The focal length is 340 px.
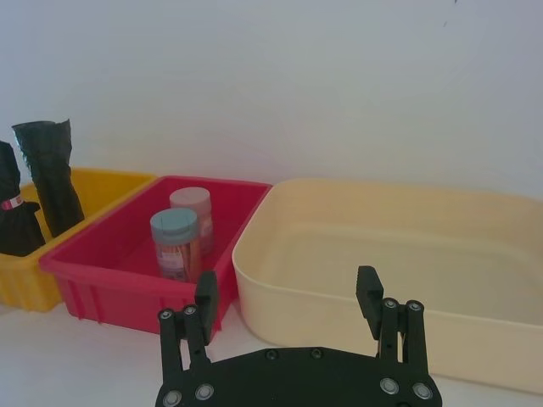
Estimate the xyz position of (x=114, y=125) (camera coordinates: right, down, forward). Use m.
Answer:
(-0.262, -0.128, 0.553)

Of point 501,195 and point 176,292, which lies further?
point 501,195

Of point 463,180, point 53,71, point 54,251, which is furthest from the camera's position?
point 53,71

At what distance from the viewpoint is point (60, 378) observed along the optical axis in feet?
0.912

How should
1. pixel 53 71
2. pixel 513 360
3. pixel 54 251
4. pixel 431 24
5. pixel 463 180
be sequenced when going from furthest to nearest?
pixel 53 71
pixel 463 180
pixel 431 24
pixel 54 251
pixel 513 360

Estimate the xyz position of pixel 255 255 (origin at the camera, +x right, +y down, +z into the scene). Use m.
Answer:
(-0.019, 0.061, 0.390)

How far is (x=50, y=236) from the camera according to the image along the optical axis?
473 millimetres

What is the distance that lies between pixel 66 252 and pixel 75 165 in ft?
1.076

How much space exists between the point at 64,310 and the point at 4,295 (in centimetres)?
6.2

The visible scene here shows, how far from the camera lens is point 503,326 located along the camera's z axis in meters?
0.228

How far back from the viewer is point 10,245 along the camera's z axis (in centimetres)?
35.5

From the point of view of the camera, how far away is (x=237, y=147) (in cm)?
52.4

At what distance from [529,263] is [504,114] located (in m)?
0.193

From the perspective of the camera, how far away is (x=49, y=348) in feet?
1.001

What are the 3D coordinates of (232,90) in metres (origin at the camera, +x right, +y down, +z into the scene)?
(-0.057, -0.164, 0.488)

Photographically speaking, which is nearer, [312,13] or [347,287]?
[347,287]

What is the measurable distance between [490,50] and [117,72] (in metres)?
0.517

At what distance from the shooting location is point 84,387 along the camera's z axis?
271 millimetres

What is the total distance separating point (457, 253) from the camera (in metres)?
0.441

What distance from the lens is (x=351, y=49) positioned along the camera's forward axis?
0.434 meters

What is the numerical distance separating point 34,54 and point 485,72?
0.662 metres

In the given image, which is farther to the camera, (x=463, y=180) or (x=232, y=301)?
(x=463, y=180)

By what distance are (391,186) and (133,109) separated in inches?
16.26
